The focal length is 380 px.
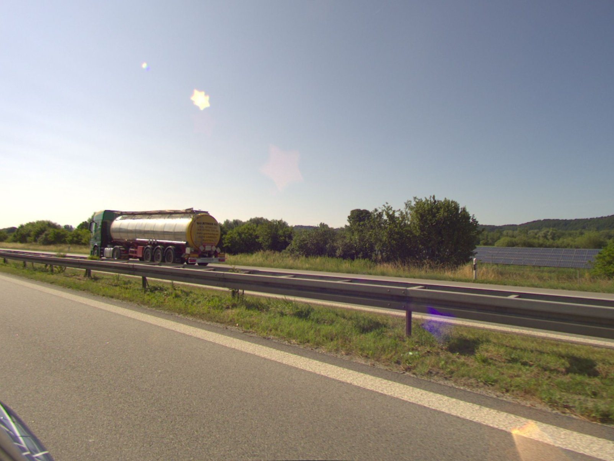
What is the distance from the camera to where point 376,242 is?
29243 millimetres

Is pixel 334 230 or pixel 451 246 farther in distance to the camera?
pixel 334 230

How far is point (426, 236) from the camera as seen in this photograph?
27.0m

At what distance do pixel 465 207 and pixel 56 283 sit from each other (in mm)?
24397

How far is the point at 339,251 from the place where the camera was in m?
31.1

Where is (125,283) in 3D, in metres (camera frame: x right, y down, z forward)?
(-5.44, 1.55, 11.59)

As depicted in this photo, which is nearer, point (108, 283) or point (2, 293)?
point (2, 293)

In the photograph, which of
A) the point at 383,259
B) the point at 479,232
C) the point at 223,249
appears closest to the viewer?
the point at 223,249

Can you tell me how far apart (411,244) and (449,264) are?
3.20m

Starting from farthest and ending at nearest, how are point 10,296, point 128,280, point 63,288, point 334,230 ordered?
point 334,230, point 128,280, point 63,288, point 10,296

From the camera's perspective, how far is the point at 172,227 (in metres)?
22.6

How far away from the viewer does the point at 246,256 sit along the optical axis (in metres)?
21.3

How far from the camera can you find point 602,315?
12.4 feet

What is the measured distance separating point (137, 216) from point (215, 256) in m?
9.90

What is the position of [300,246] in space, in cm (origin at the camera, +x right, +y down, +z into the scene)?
(-55, 140, 3470)

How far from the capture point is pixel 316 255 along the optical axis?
34296 mm

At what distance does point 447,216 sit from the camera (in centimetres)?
2616

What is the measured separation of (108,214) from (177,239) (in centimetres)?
979

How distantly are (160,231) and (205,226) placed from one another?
480 cm

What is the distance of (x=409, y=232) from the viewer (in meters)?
28.7

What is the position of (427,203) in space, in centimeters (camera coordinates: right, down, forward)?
(875, -190, 2751)

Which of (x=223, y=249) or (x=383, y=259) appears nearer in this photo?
(x=223, y=249)

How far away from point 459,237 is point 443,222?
1472mm
